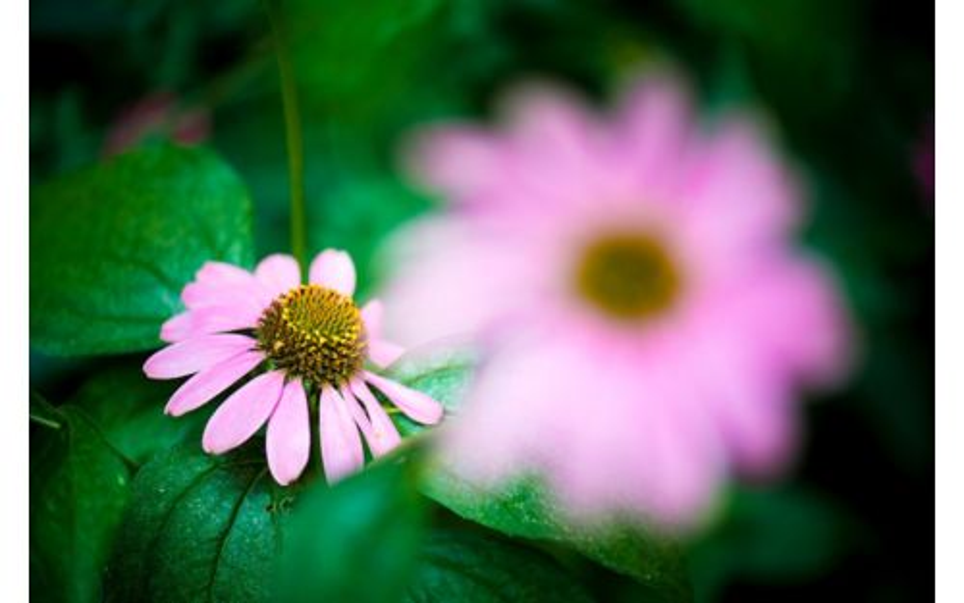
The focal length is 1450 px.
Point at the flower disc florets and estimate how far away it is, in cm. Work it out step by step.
Location: (313, 336)
Edges: (265, 313), (363, 359)
Size in the image = √((363 - 265)² + (359 - 313)²) = 108 px
Real size ≈ 2.6 cm
Depth = focal length · real size / size in the image = 1450 · 2.6 / 108 = 34.9 cm
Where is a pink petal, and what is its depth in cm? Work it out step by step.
Location: (195, 355)
Edges: (145, 370), (253, 340)
Size in the image = √((253 - 145)² + (370 - 340)²) = 112 px
Real size ≈ 2.6 cm
Depth = focal length · real size / size in the image = 1450 · 2.6 / 112 = 33.7 cm
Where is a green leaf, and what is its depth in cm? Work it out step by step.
Location: (531, 496)
Edges: (392, 376), (685, 600)
Size in the image = √((685 - 392)² + (600 - 376)²) = 369 px
Real size ≈ 8.4 cm
Depth = focal length · real size / size in the image = 1450 · 8.4 / 369 = 33.0 cm
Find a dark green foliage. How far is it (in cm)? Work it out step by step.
Location: (128, 247)
Edges: (31, 324), (226, 166)
Size in the image = √((226 - 31)² + (324 - 166)²) = 251 px
Real size ≈ 6.9 cm
Depth = focal length · real size / size in the image = 1450 · 6.9 / 251 = 39.9 cm
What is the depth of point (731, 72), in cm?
35.8
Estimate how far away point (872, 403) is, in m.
0.364
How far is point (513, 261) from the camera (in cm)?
29.9
